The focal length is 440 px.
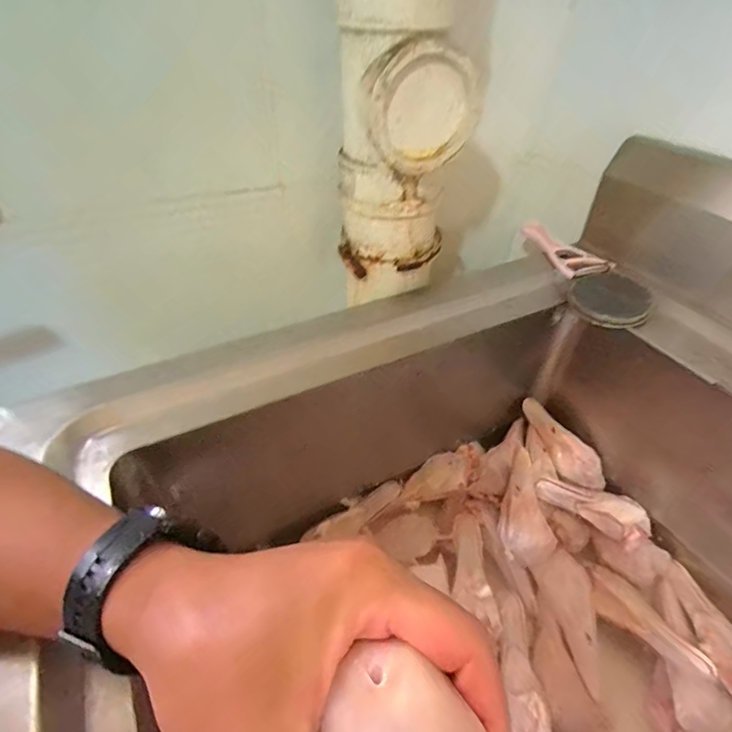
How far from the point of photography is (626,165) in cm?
51.9

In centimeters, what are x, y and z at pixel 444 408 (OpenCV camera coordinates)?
(9.4, 5.2, 53.1)

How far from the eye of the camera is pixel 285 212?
614 mm

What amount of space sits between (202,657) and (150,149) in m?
0.60

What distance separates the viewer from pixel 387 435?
19.91 inches

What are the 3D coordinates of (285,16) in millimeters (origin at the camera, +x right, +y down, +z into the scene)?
(-98, -424, 534)

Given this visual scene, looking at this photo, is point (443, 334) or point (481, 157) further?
point (481, 157)

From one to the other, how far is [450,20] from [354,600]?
17.44 inches

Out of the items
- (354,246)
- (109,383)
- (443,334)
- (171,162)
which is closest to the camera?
(109,383)

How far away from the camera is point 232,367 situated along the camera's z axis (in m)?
0.40

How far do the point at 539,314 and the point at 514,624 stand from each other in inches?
12.82

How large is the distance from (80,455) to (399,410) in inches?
11.64

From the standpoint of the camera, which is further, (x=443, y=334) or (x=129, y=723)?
(x=443, y=334)

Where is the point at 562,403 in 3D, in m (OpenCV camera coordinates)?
(0.257, 0.049, 0.575)

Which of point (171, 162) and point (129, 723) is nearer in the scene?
point (129, 723)

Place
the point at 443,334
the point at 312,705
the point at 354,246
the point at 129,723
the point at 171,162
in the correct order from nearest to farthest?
the point at 312,705
the point at 129,723
the point at 443,334
the point at 354,246
the point at 171,162

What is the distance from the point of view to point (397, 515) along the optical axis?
53.0 cm

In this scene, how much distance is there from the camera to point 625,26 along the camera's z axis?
1.724 ft

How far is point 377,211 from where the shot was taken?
46.9 cm

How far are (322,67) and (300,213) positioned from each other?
9.05 inches

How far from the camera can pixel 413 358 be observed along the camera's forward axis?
43.8cm

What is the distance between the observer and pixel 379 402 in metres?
0.46

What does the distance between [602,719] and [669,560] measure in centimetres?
19.1
